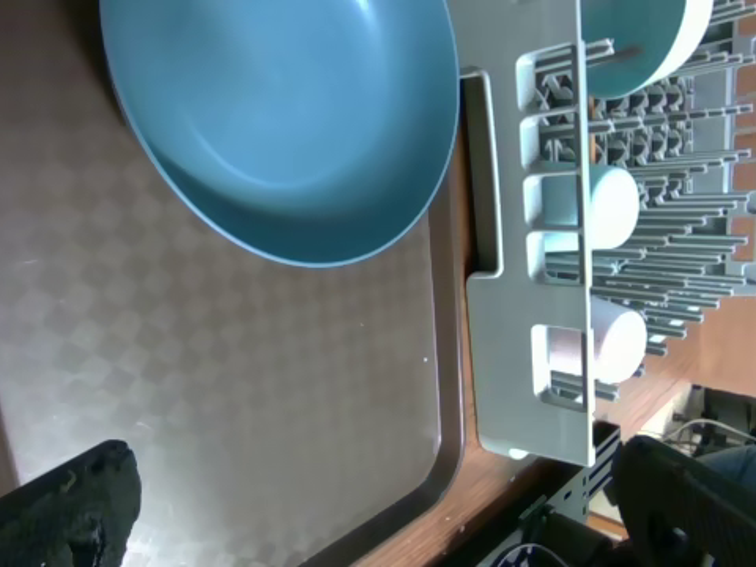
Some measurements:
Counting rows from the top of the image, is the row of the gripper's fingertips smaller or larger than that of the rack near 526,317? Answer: larger
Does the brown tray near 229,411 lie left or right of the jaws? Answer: left
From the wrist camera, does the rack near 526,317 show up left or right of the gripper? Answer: right
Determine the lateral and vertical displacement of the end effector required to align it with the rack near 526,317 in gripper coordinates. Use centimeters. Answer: right by 11.7 cm; down by 12.0 cm
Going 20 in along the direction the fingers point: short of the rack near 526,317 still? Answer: no
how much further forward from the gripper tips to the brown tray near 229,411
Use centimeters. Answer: about 15.3 cm
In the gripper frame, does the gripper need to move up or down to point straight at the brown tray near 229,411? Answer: down
